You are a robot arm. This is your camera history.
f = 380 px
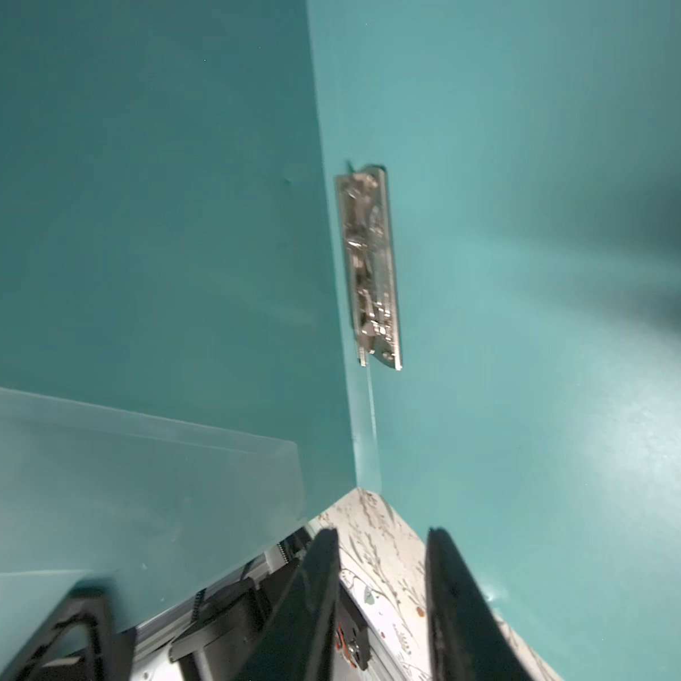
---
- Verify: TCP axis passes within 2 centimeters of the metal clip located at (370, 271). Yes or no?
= no
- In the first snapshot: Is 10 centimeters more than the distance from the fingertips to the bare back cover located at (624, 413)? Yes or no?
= yes
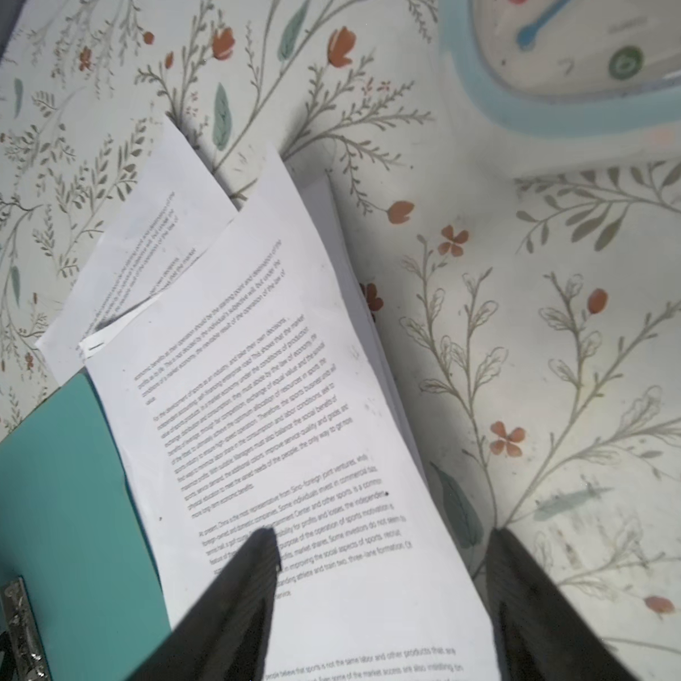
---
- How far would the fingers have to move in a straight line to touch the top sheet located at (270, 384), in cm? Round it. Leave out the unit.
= 12
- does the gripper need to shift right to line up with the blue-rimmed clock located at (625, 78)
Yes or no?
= yes
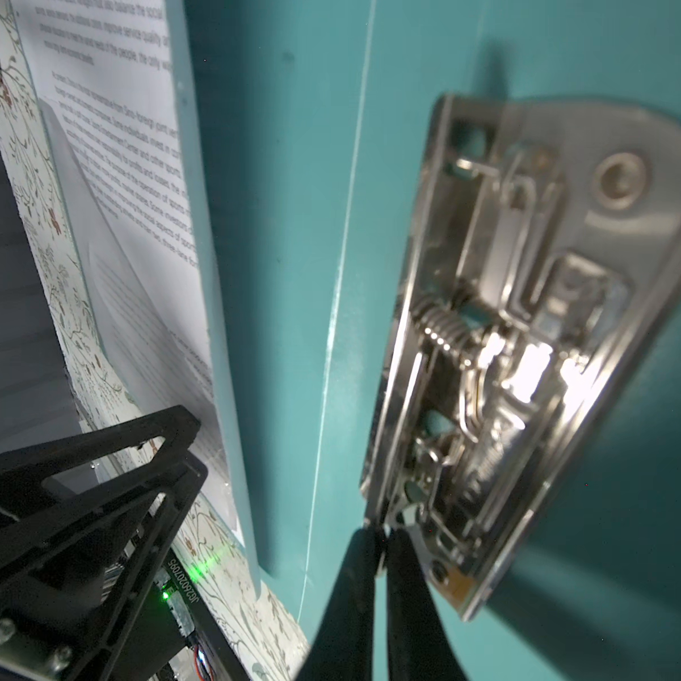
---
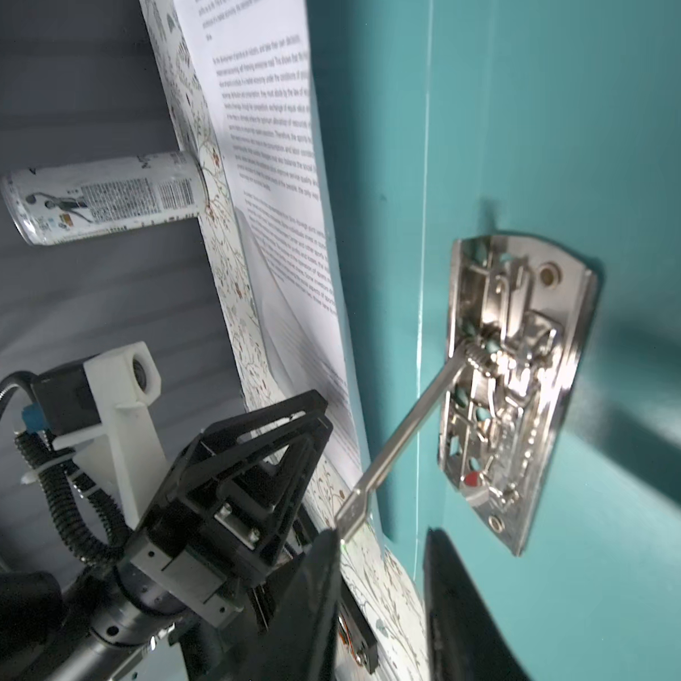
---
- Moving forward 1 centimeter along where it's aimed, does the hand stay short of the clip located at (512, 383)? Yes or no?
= yes
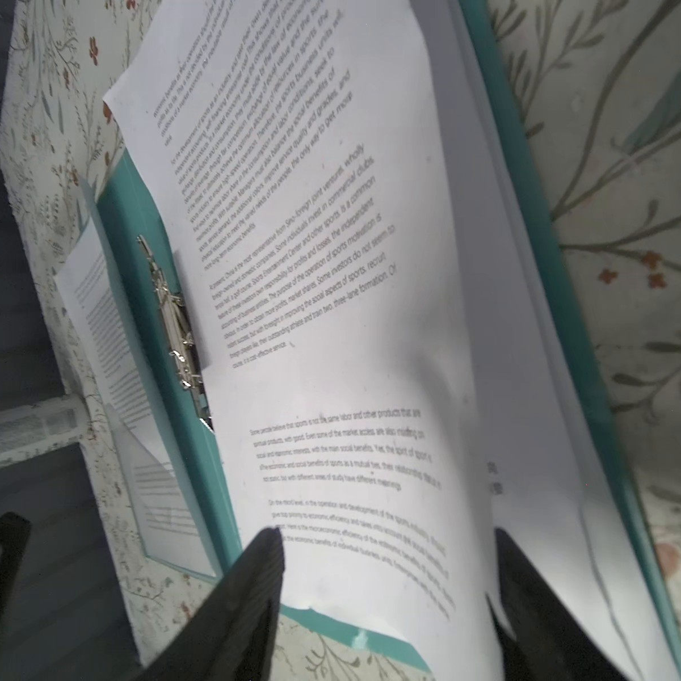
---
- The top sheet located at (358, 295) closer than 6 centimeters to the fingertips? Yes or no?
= no
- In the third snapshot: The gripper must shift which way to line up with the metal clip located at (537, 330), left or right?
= right
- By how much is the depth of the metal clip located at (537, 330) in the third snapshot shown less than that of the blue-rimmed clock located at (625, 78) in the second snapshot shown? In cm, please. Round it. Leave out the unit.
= 4
